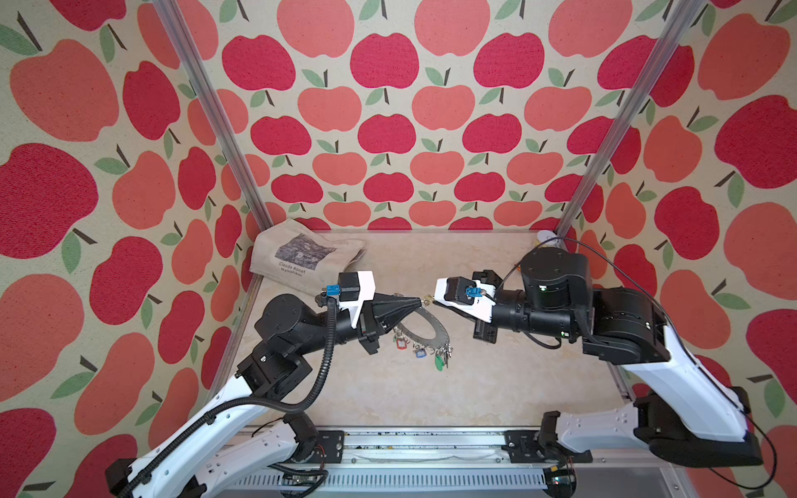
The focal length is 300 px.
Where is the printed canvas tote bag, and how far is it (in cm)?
(283, 251), 106.5 cm
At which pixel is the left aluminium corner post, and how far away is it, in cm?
(231, 145), 96.9 cm
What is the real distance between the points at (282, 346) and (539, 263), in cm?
35.0
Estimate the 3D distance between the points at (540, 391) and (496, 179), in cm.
71.0
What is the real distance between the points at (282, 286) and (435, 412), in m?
0.646
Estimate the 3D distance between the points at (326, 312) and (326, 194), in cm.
76.9
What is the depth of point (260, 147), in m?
1.009
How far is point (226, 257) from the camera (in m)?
0.984
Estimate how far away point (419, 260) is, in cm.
116.0
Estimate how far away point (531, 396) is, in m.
0.833
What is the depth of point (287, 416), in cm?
66.6
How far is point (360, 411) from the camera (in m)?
0.812
